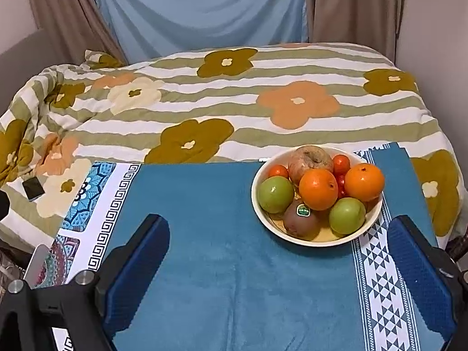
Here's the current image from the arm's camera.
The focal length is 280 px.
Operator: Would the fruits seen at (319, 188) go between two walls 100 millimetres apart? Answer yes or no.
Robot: Yes
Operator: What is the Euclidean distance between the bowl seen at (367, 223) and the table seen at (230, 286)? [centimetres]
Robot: 20.9 centimetres
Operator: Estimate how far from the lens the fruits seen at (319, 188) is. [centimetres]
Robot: 36.0 centimetres
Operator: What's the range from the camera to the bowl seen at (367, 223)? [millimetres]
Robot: 369 millimetres
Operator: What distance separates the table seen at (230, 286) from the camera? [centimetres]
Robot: 33.5 centimetres
